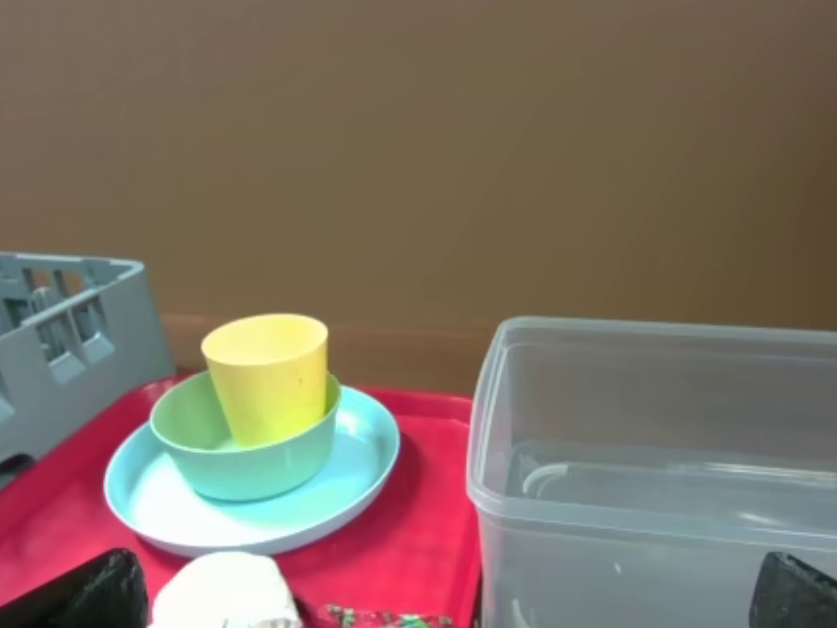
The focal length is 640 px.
Looking at the image, does the pale green bowl at pixel [240, 461] sit to the right of the end effector? Yes or no?
No
How far does the arm still need to advance before the fingertips are even with the pale green bowl at pixel [240, 461] (centimeters)? No need to be exact.
About 22 centimeters
